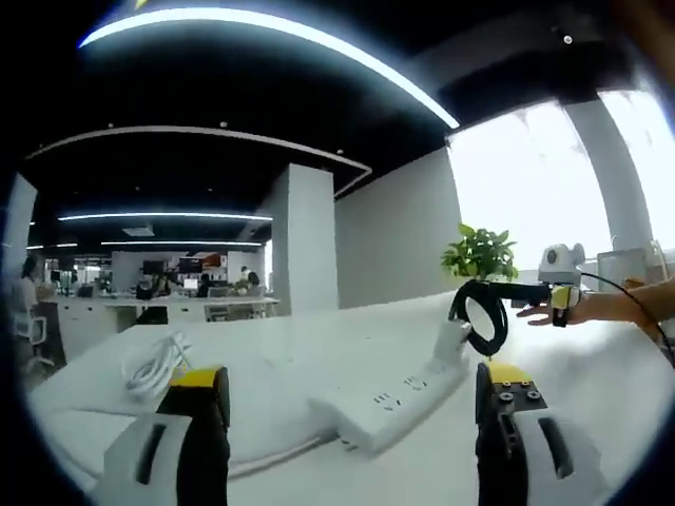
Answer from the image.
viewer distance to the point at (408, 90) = 1.46 metres
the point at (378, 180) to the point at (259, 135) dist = 1.88 metres
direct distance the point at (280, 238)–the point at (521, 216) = 2.90 metres
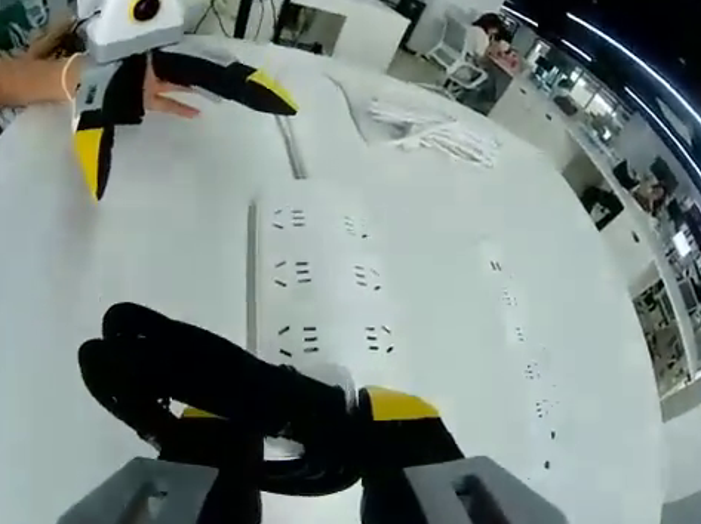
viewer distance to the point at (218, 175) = 0.26 metres
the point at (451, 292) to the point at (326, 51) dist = 2.10 metres
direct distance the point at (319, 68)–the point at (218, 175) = 0.35 metres
